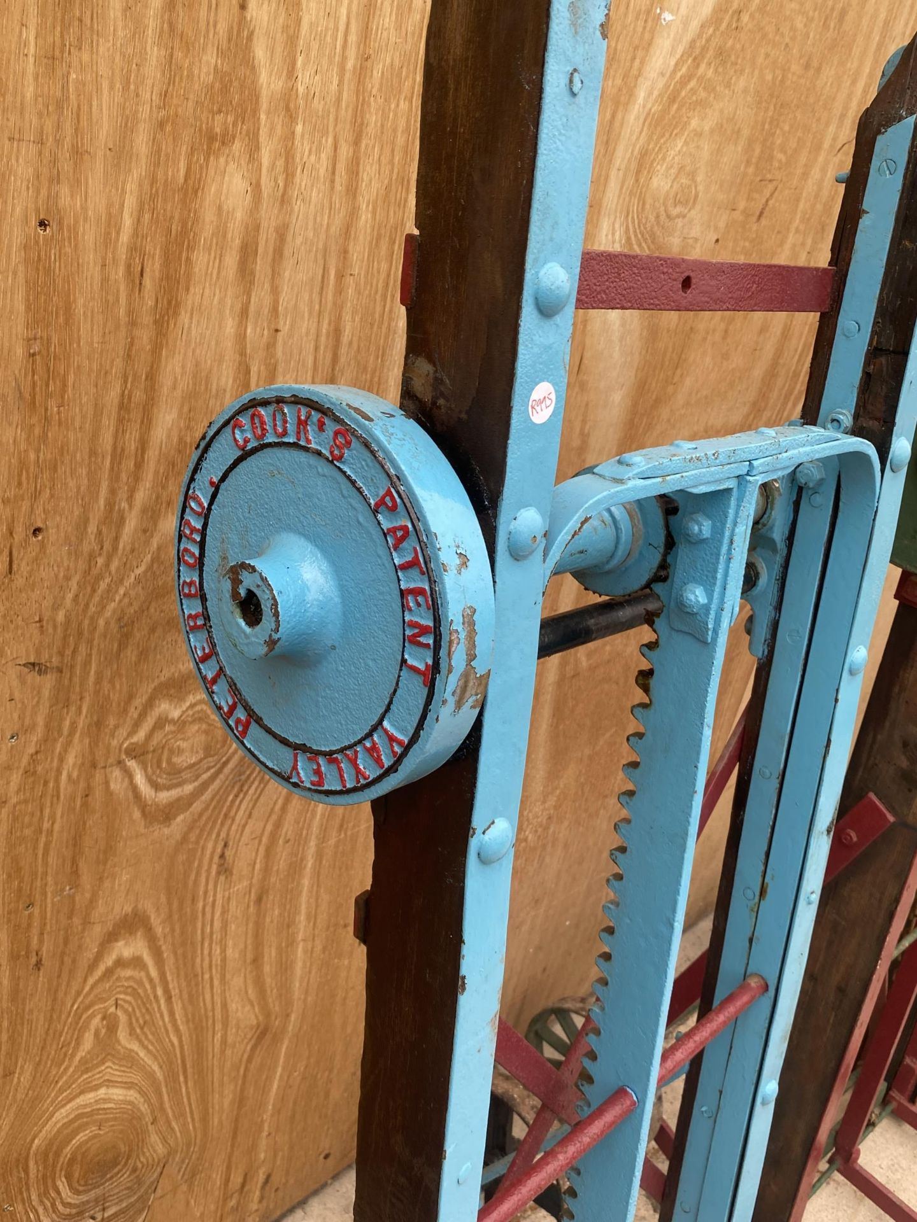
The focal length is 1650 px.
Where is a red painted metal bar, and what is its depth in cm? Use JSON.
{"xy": [676, 281], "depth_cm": 86.1}
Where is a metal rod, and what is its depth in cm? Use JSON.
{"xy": [596, 622], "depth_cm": 94.5}
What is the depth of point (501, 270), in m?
0.753
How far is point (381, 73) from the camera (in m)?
1.116
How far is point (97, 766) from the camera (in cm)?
116.9
